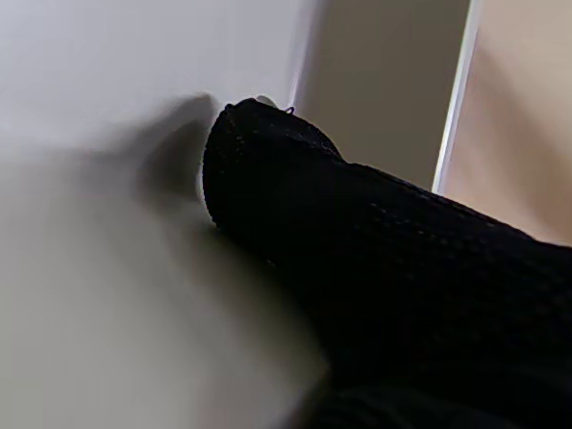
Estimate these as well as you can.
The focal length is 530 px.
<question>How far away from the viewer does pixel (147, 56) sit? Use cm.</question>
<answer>Depth: 12 cm.</answer>
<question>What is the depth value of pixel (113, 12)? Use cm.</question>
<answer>Maybe 11 cm.</answer>
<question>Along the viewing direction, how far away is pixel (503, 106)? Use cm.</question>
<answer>Around 70 cm.</answer>
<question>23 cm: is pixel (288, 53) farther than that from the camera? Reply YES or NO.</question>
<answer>NO</answer>
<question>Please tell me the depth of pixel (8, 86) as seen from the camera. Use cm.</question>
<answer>Roughly 9 cm.</answer>
